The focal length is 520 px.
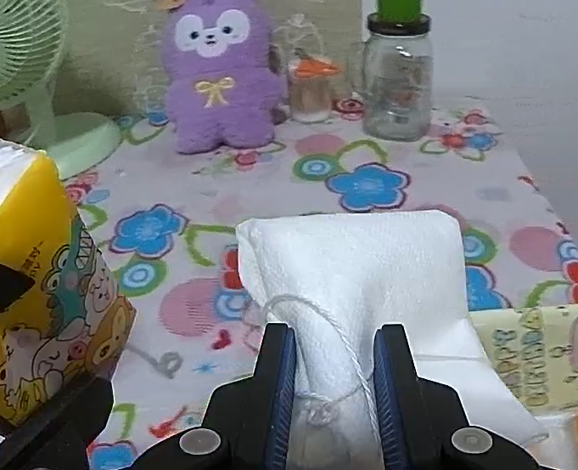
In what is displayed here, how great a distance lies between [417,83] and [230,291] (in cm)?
32.0

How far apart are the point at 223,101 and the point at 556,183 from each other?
0.566 meters

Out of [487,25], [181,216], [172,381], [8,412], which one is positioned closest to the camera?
[8,412]

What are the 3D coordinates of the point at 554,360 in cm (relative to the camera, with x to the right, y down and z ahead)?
(14.0, 6.9, 24.7)

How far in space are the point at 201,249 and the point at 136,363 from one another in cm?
13.3

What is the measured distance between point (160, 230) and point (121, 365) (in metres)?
0.164

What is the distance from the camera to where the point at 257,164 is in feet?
1.898

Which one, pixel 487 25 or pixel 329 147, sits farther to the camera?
pixel 487 25

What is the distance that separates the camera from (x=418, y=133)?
593 millimetres

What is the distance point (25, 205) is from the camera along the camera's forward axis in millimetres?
90

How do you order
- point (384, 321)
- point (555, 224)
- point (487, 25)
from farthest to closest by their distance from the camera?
point (487, 25), point (555, 224), point (384, 321)

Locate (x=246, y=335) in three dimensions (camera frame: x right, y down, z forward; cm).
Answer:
(-3.1, 7.3, 37.7)

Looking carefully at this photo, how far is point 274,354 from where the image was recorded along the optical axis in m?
0.109

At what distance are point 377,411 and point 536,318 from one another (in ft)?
0.539

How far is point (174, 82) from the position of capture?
595mm

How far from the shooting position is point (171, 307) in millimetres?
408

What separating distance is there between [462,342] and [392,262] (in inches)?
1.15

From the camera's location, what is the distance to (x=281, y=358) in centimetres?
10.8

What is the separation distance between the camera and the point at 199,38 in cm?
58.0

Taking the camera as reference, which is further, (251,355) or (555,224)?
(555,224)

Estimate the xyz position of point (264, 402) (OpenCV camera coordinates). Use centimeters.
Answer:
(-0.5, 3.1, 9.2)

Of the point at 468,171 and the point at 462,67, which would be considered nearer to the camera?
the point at 468,171

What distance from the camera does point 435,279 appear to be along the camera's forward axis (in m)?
0.141
